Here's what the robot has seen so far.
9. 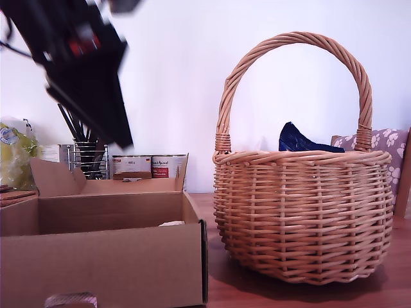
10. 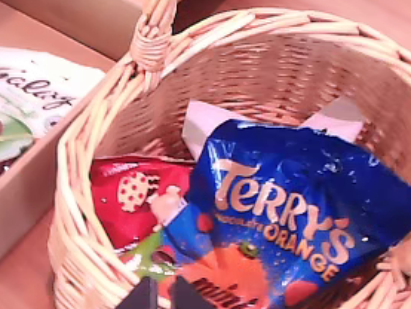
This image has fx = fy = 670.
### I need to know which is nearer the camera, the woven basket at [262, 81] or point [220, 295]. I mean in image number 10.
point [220, 295]

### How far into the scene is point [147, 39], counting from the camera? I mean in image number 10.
33.3 cm

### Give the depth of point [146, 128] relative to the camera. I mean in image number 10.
39.2 cm

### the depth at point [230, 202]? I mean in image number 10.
32.6 cm

